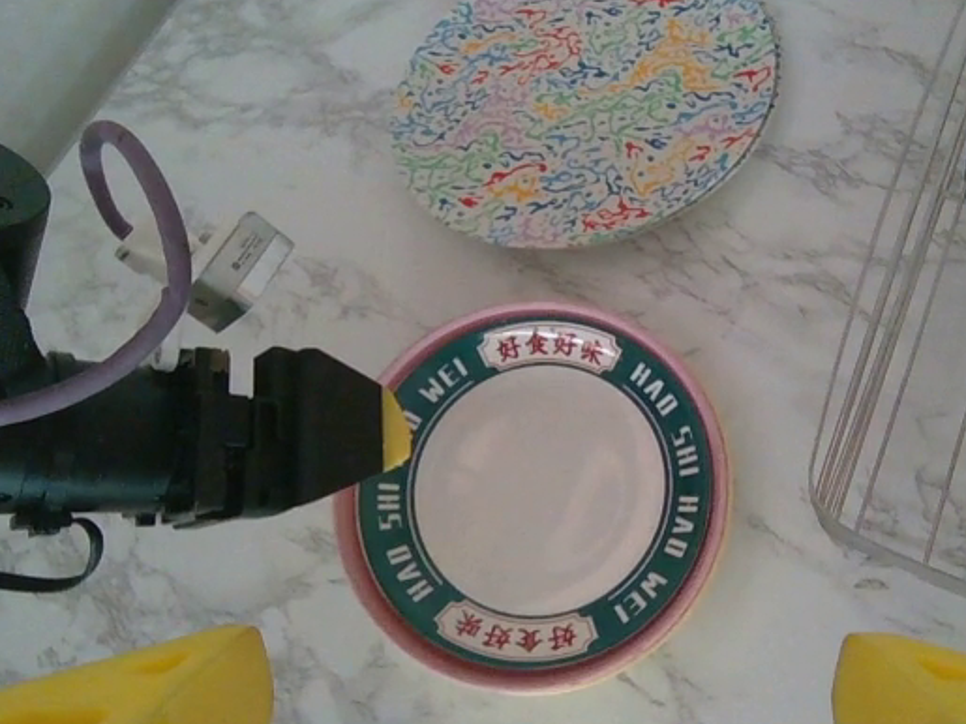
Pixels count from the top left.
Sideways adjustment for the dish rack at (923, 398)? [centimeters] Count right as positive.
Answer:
18.6
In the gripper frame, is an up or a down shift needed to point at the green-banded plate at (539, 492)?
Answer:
down
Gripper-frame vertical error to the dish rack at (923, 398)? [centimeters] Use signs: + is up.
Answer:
-8.9
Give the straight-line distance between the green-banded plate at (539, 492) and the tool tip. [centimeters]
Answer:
30.4
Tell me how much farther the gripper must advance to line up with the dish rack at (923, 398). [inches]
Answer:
10.4
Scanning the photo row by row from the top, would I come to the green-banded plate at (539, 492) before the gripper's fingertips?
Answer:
yes
